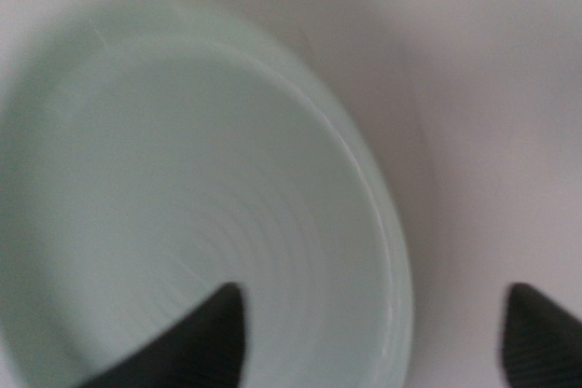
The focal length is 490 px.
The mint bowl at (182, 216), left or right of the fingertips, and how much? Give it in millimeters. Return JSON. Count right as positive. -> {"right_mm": -72}
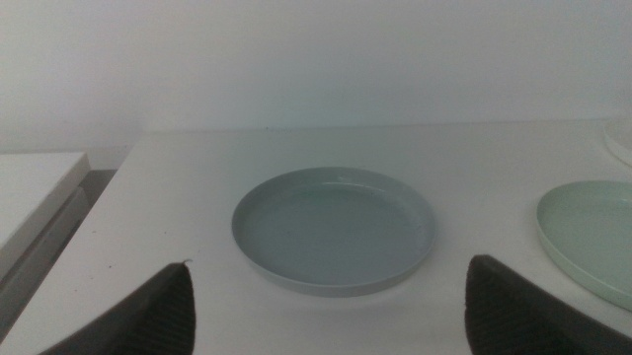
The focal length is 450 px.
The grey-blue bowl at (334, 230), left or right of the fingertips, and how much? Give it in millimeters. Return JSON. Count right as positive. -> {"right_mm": 14}
